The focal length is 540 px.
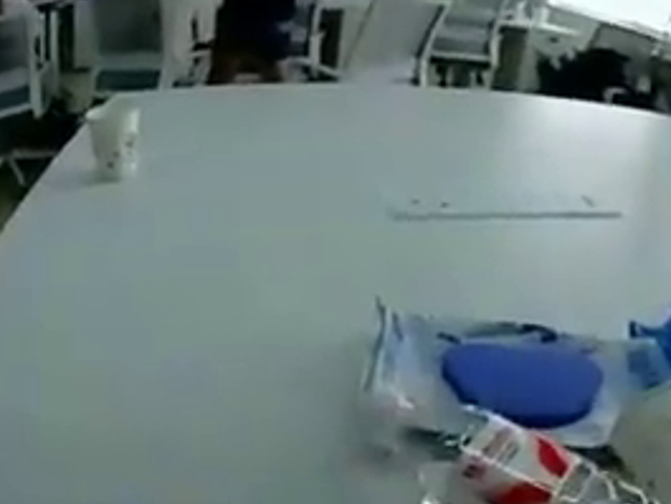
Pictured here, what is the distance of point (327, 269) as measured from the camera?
0.46 metres

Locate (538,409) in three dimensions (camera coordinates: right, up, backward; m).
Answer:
(0.122, -0.097, -0.301)

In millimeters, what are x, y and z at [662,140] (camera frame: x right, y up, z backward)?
(656, 248, -941)

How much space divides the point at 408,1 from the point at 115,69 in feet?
4.57

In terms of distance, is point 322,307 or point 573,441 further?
point 322,307

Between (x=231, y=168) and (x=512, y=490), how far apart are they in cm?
53.2

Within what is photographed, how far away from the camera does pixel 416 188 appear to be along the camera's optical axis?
616mm

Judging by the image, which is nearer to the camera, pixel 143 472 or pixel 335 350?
pixel 143 472

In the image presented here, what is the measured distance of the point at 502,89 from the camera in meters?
3.27

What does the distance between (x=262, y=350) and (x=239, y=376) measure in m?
0.03

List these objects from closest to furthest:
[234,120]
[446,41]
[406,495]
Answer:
[406,495]
[234,120]
[446,41]

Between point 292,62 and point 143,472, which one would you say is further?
point 292,62

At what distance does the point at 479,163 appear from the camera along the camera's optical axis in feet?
2.33

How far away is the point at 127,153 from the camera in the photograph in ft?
2.04

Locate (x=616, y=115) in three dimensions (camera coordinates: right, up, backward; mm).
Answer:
(618, 327, -1070)

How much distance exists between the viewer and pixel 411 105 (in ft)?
3.13

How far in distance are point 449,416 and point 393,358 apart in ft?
0.19

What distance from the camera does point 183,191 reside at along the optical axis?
0.60 meters

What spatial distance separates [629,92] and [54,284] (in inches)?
111.76

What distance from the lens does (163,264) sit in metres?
0.47

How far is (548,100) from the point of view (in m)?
1.11

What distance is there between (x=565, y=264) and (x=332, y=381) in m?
0.27

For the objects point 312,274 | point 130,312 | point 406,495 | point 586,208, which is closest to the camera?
point 406,495
